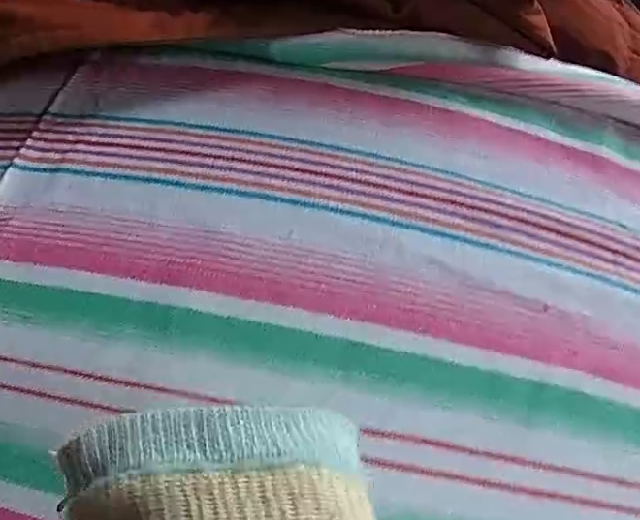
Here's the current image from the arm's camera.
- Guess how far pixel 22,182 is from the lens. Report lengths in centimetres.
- 18.0 centimetres.
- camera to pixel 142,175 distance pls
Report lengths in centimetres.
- 18.6 centimetres.
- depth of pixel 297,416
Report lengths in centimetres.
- 9.9 centimetres.
